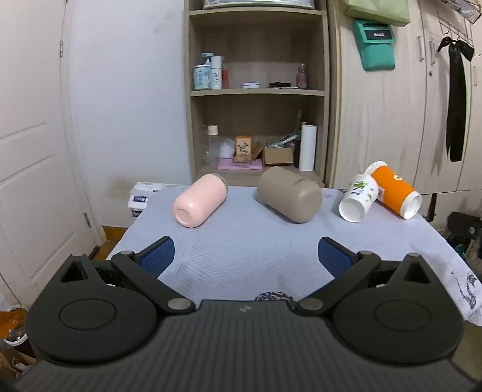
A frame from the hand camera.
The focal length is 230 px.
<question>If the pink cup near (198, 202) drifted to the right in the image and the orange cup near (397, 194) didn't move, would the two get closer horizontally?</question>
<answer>yes</answer>
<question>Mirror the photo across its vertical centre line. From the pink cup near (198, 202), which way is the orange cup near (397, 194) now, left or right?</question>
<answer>left</answer>
